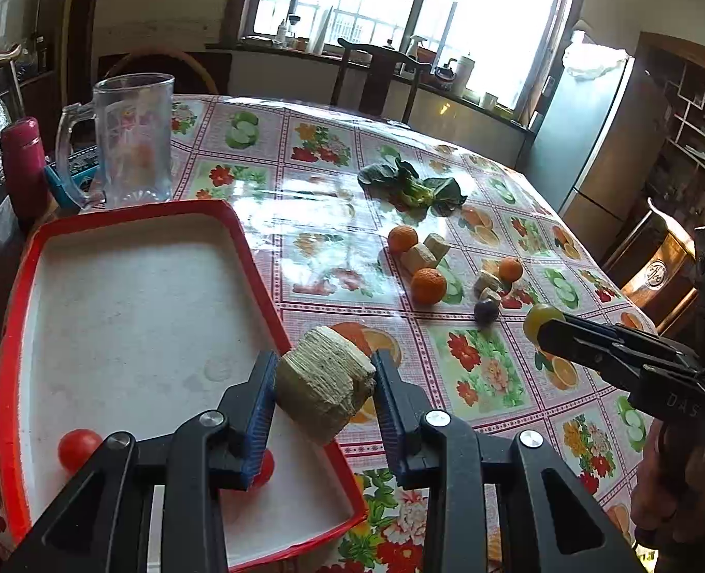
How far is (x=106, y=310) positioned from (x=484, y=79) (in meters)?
2.064

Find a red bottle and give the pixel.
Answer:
(24, 164)

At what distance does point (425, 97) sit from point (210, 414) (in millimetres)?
1792

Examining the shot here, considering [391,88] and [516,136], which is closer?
[391,88]

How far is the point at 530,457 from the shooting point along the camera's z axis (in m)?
0.063

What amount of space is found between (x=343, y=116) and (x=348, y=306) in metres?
0.401

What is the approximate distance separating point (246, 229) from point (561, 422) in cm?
39.2

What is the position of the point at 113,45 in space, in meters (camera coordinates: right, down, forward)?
(-1.240, -1.288, 0.957)

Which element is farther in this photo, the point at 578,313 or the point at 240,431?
the point at 578,313

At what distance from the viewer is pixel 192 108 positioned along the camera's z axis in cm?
39.4

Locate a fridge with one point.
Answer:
[583, 138]

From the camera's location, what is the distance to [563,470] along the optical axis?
5.6 cm

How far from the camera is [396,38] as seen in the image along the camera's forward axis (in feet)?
4.454

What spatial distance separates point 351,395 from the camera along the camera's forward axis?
0.098m

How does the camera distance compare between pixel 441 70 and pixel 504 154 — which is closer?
pixel 441 70

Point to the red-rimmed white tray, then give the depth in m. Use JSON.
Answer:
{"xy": [143, 299], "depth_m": 0.219}

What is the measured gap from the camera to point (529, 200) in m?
0.603

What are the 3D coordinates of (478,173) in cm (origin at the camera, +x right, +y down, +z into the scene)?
(26.6, -23.1, 59.9)

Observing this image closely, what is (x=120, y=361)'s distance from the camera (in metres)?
0.178

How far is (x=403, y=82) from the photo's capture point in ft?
4.461

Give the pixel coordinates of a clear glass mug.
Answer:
(132, 141)
